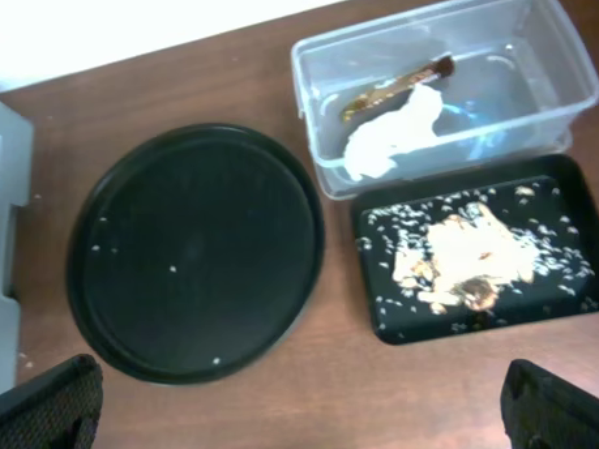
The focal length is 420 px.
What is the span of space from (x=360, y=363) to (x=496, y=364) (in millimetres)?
149

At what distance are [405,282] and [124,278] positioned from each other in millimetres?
374

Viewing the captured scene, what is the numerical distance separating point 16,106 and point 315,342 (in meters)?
0.670

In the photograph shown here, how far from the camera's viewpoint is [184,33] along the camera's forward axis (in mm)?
700

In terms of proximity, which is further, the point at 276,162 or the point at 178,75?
the point at 178,75

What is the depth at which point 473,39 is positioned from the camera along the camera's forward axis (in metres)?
0.604

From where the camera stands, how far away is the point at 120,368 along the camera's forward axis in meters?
0.519

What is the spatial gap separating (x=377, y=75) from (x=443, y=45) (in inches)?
3.92

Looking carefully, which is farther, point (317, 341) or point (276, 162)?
point (276, 162)

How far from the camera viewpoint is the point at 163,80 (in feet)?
2.297

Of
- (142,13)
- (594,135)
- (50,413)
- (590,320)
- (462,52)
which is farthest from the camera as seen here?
(142,13)

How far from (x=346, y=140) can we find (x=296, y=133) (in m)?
0.075

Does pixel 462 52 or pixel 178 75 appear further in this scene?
pixel 178 75

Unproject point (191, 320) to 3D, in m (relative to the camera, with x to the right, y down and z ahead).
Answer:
(-0.139, 0.123, 0.542)

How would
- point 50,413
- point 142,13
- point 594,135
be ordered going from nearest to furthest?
1. point 50,413
2. point 594,135
3. point 142,13

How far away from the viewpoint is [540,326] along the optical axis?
47.0cm

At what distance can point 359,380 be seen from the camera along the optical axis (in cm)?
48.6

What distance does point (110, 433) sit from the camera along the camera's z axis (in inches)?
20.26

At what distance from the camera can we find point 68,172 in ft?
2.192

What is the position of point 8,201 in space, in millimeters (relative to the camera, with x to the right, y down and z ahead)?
(-432, -34, 623)

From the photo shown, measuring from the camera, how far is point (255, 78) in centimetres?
66.8

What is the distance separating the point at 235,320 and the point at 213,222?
14.0 cm

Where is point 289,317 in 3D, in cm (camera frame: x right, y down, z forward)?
(-1.3, 11.4, 51.8)
